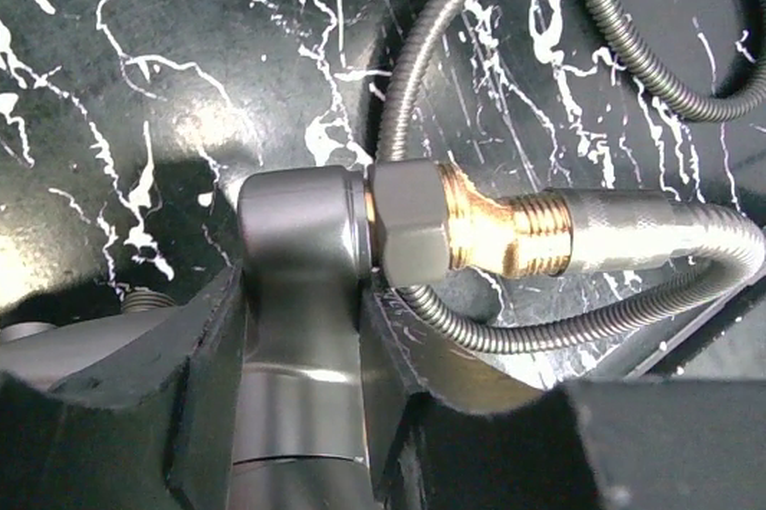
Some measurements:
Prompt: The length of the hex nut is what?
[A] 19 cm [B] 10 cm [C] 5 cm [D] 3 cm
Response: D

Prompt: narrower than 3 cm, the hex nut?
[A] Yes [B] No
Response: A

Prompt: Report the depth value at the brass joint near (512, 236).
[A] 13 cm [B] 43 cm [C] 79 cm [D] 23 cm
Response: A

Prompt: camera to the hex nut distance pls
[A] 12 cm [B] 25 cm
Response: A

